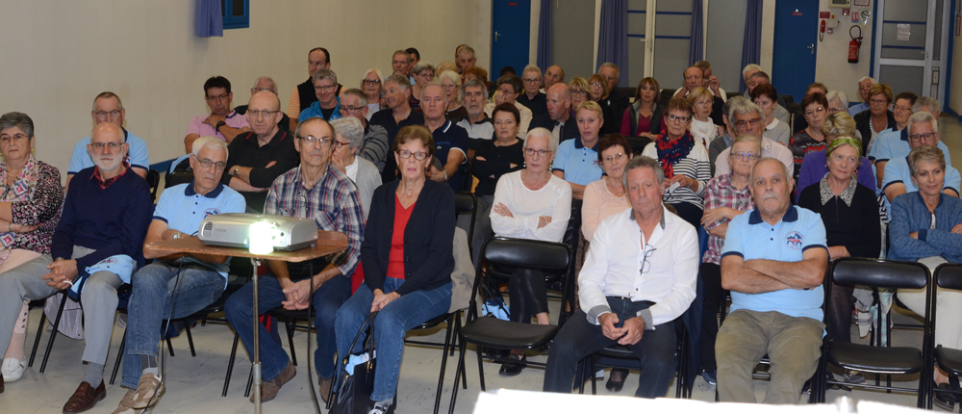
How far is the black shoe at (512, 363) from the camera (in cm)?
382.0
